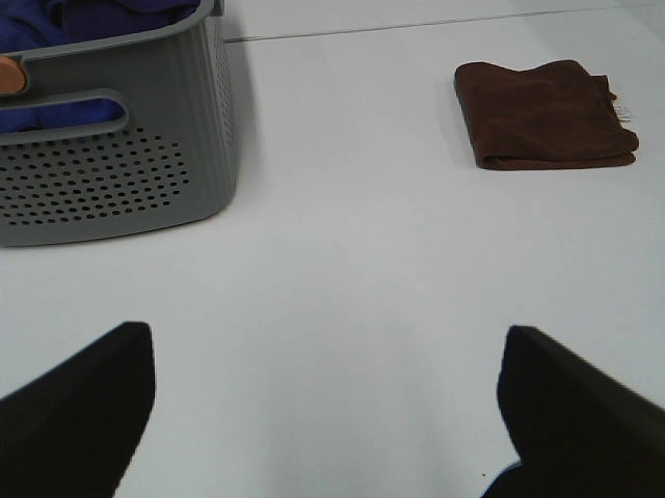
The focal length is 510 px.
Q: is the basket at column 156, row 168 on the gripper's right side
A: No
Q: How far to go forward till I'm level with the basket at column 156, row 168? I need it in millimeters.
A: 308 millimeters forward.
